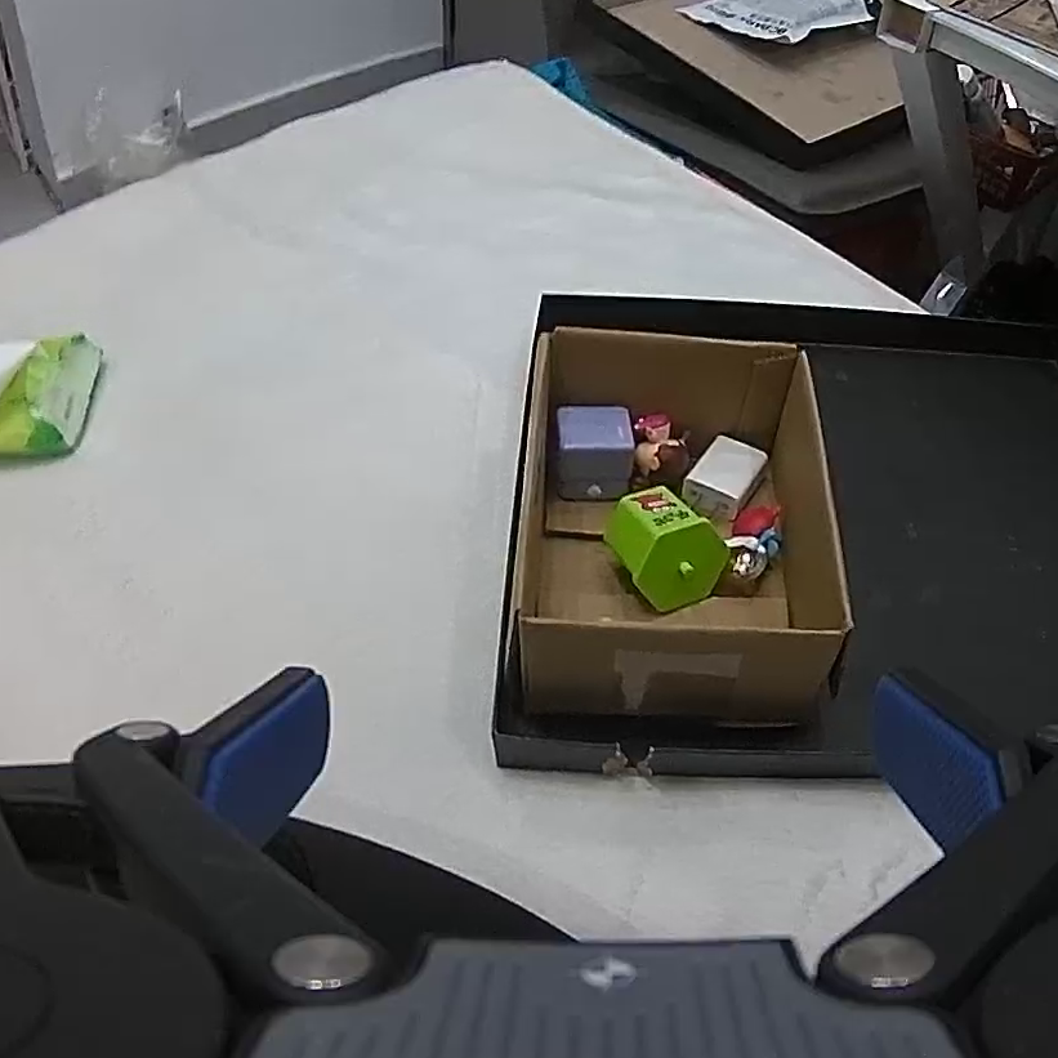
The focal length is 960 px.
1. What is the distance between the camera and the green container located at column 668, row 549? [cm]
I'd estimate 49.5 centimeters.
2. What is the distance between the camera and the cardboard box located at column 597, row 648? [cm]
I'd estimate 42.5 centimeters.
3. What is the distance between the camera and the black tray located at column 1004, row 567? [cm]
I'd estimate 56.3 centimeters.
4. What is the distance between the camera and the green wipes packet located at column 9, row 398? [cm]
I'd estimate 56.9 centimeters.
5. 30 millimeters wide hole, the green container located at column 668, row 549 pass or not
No.
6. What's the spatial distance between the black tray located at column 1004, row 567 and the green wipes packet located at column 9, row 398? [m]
About 0.668 meters, straight-line.
